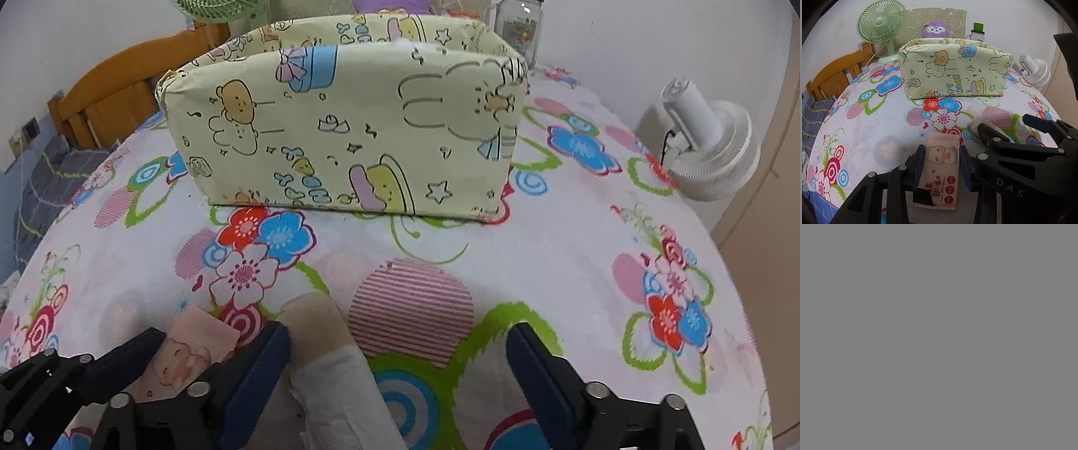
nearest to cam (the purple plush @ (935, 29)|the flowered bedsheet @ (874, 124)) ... flowered bedsheet
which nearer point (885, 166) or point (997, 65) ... point (885, 166)
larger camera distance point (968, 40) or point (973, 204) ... point (968, 40)
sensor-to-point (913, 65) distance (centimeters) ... 13.4
